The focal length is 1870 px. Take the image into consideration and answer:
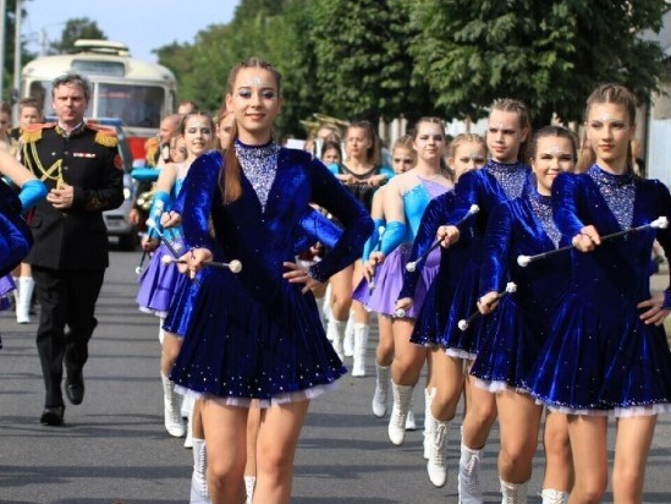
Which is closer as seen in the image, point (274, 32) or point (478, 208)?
point (478, 208)

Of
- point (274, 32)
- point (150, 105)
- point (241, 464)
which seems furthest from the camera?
point (274, 32)

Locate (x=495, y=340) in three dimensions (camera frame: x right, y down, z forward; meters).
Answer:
(0.69, 0.38, 8.14)

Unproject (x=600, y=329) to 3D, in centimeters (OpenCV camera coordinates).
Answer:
(98, 29, 697)

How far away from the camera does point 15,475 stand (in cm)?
995

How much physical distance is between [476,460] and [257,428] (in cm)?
160

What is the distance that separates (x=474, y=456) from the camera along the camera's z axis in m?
9.01

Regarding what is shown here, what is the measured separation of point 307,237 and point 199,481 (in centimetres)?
221

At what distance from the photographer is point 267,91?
7.10 meters

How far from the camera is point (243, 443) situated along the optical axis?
6845 millimetres

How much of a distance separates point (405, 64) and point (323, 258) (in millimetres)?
39483

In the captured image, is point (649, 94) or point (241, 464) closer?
point (241, 464)

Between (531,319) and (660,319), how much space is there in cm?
122

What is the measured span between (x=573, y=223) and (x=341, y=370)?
1028 millimetres

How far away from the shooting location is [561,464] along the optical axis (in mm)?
7437

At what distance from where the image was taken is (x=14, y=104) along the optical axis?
47570mm

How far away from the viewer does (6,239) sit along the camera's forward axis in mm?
5823

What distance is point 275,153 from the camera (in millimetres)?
7065

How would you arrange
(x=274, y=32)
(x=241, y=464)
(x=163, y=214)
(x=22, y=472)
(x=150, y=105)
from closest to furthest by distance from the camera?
(x=241, y=464), (x=163, y=214), (x=22, y=472), (x=150, y=105), (x=274, y=32)

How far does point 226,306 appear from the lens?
690 centimetres

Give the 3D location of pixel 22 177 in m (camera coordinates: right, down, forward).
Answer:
(-1.62, -0.38, 9.62)

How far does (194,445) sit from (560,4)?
16.7 metres

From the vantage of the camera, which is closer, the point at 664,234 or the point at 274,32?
the point at 664,234
